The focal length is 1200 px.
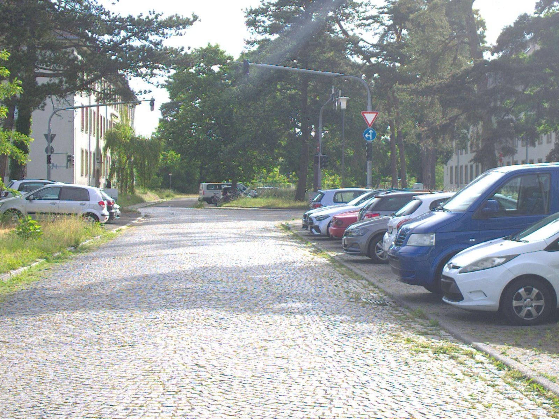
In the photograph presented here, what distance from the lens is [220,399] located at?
8491 mm

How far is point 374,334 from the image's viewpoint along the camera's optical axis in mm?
13076

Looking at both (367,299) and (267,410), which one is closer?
(267,410)

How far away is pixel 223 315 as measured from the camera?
14112mm

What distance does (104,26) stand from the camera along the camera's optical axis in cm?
5761

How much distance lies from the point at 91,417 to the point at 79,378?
162cm

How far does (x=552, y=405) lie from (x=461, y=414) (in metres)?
1.17

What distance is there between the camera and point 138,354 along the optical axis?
10785mm

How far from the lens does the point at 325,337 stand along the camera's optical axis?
42.0 ft

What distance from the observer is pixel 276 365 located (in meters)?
10.3

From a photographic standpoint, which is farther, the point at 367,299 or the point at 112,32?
the point at 112,32

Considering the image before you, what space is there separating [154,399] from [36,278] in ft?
39.6

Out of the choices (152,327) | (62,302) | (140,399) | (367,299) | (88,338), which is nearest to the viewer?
(140,399)

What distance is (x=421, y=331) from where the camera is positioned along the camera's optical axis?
45.2 ft

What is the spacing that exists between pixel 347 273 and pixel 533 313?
8.26 metres

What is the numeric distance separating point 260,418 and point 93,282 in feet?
36.8

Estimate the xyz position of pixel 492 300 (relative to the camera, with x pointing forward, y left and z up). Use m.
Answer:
(14.11, -2.51, -1.07)

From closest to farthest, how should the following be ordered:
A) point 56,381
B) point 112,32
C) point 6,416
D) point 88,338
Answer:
point 6,416 → point 56,381 → point 88,338 → point 112,32

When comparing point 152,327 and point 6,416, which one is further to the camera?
point 152,327

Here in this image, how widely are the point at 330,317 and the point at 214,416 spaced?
675cm

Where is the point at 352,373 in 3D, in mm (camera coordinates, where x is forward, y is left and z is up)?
(9975, -606, -1354)

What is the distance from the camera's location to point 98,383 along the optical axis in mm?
9183

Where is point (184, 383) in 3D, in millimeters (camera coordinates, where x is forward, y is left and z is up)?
(9149, 726, -1319)
